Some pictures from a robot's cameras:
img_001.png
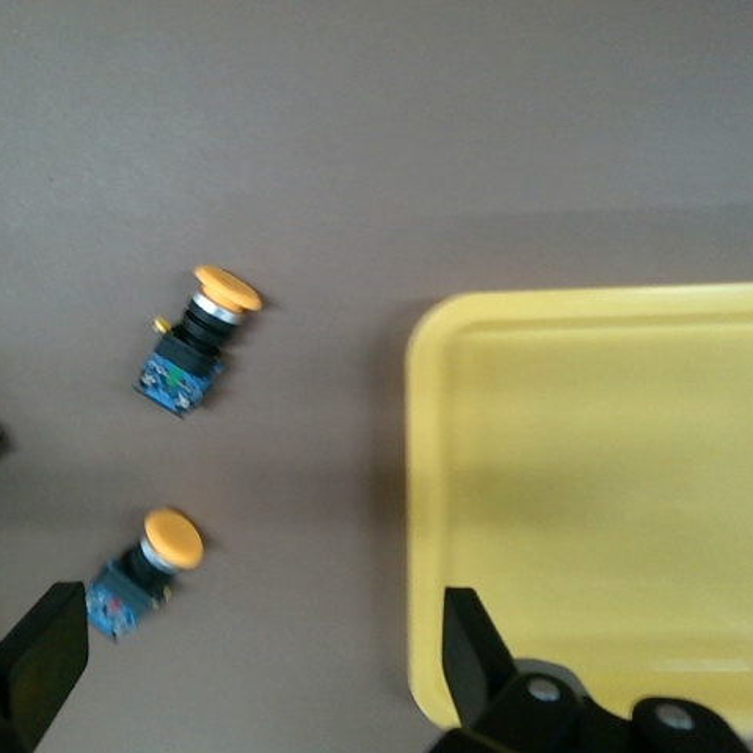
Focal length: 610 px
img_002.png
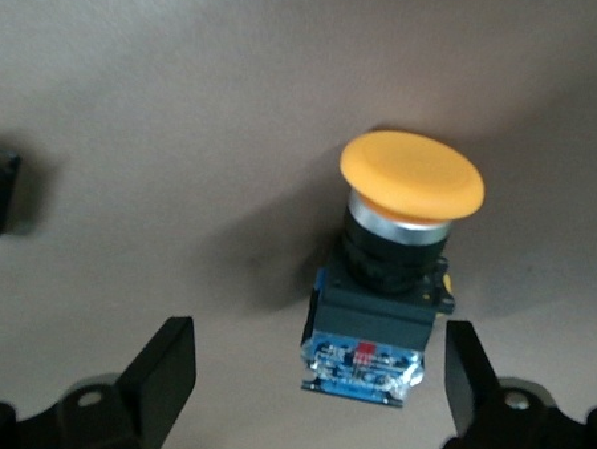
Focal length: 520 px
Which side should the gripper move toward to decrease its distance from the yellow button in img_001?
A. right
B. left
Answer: B.
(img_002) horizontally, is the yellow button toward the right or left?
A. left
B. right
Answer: B.
